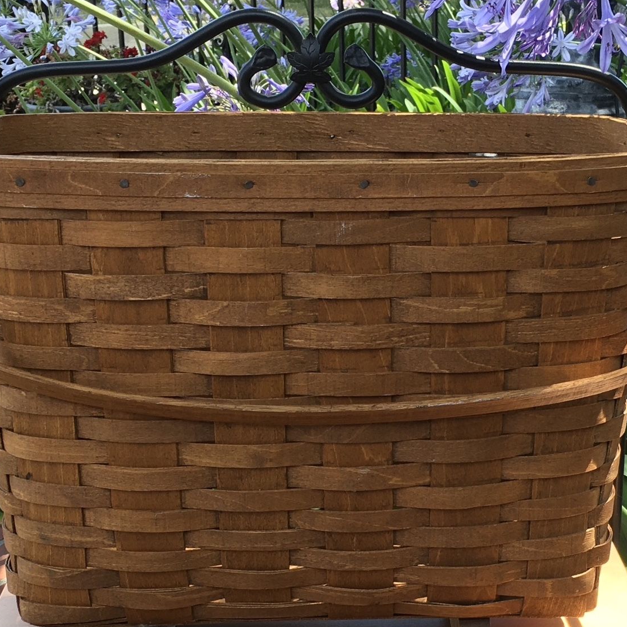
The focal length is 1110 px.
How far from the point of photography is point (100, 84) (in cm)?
411

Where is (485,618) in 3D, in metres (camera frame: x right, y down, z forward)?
(0.14, 0.25, 0.88)

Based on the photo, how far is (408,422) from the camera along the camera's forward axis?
80 centimetres

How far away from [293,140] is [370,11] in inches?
7.9

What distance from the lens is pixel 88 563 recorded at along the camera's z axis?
0.84 m

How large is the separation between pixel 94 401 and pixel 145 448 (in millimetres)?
55

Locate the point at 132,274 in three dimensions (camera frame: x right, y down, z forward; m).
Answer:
(-0.12, -0.03, 0.77)

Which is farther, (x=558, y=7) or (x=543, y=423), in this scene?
(x=558, y=7)

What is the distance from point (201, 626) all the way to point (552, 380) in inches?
16.4

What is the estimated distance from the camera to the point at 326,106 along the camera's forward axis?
2893mm

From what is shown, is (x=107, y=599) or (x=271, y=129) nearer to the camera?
(x=107, y=599)

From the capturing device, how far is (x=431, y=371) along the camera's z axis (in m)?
0.79

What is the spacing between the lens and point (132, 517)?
0.82 metres

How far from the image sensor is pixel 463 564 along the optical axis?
845 mm

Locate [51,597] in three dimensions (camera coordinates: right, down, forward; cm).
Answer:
(-20, 22, 85)

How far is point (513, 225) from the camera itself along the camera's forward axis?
77cm

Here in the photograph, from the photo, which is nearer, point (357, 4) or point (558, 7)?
point (558, 7)

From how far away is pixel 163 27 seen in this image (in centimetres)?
238

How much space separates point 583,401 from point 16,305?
1.38ft

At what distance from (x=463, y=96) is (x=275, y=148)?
178 centimetres

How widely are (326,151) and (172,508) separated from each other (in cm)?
45

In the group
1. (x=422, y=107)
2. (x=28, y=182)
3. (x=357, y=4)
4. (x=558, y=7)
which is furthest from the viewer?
(x=357, y=4)

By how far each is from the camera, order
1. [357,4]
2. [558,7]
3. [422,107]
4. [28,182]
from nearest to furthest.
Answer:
[28,182], [558,7], [422,107], [357,4]
